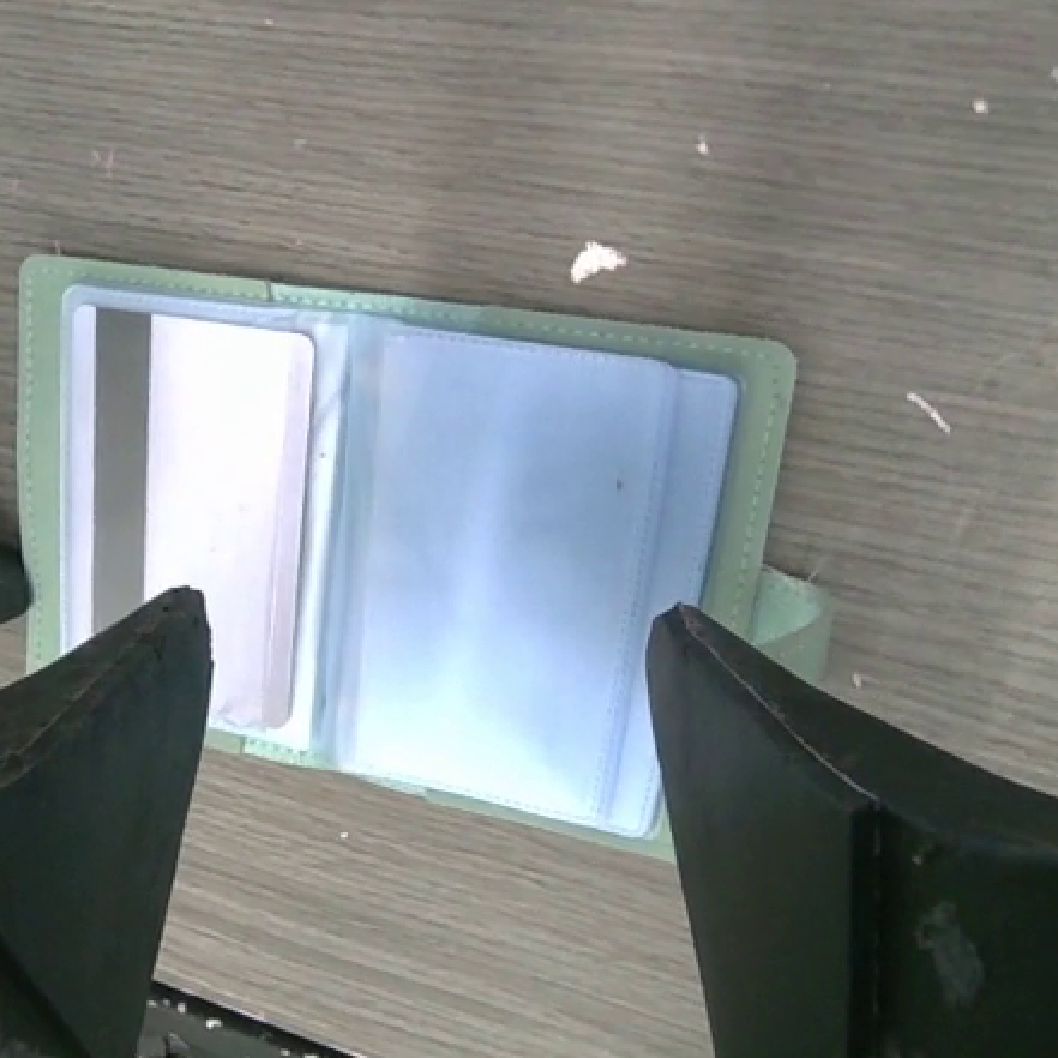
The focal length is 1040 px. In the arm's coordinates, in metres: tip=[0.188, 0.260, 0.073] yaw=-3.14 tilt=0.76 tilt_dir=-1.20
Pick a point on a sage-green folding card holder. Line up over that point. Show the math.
Sage-green folding card holder: at (452, 483)
Where the gripper would land: (528, 544)
Error right in the image ≈ -0.016 m
Error up in the image ≈ 0.011 m
Image right, in the arm's axes = (cos(yaw), sin(yaw)) = (cos(-3.14), sin(-3.14)) = (-1.000, -0.002)
Image up, in the arm's axes = (-sin(yaw), cos(yaw)) = (0.002, -1.000)
Move = error right · image right + error up · image up = -0.016 · (-1.000, -0.002) + 0.011 · (0.002, -1.000) = (0.016, -0.011) m
Target = tip + move = (0.188, 0.260) + (0.016, -0.011) = (0.204, 0.249) m
Distance to move = √(0.016² + (-0.011)²) = 0.019 m
Already lined up (within 0.02 m)? 0.019 < 0.02, so yes
